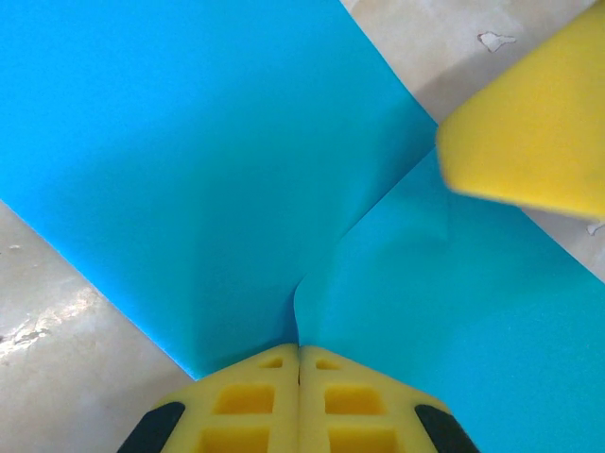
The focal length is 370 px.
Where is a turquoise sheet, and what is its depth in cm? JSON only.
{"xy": [198, 148], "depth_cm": 9.0}
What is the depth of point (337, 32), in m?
0.105
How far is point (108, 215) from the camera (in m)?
0.083
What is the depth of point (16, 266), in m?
0.077
